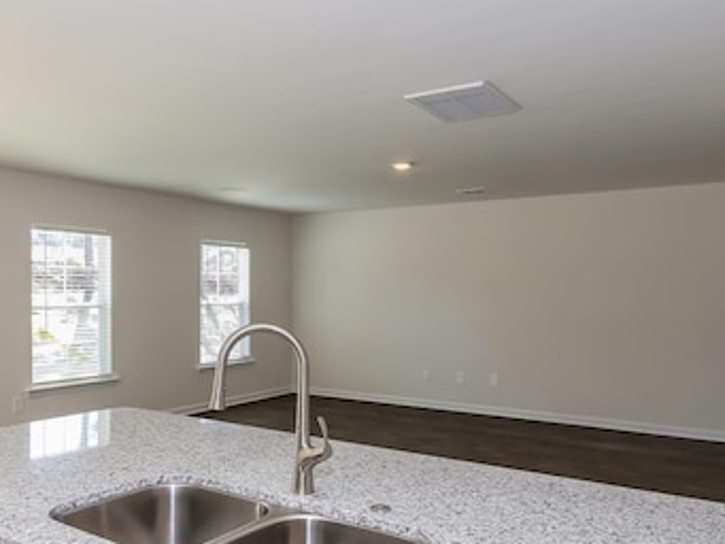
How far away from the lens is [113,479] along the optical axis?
5.38ft

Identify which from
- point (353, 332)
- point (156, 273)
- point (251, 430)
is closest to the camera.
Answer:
point (251, 430)

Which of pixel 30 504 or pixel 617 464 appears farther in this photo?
pixel 617 464

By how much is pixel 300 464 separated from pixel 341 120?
2.58 metres

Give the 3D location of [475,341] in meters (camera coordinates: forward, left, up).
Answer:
(7.31, -1.21, -0.77)

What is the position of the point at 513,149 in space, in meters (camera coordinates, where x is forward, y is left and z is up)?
(4.69, -1.02, 0.84)

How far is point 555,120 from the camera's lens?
3.93 metres

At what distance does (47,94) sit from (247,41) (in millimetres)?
1261

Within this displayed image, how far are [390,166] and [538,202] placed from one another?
2.40 metres

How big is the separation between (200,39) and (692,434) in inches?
227

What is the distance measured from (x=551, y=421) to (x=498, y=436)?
0.98 metres

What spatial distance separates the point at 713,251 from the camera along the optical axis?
622 cm

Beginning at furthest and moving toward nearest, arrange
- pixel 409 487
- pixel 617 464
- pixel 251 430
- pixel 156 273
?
pixel 156 273
pixel 617 464
pixel 251 430
pixel 409 487

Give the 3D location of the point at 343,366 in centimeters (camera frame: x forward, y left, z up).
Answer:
(812, 27, -120)

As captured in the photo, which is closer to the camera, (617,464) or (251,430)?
(251,430)

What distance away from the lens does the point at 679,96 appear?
3.52 meters

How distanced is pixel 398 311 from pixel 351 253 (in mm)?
937

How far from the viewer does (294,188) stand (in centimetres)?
616

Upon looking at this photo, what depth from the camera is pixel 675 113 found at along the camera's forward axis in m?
3.85

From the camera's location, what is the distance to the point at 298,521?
4.89 feet

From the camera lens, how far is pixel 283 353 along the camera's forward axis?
325 inches

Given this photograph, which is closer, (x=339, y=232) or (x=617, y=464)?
(x=617, y=464)

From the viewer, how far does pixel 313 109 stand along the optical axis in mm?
3543
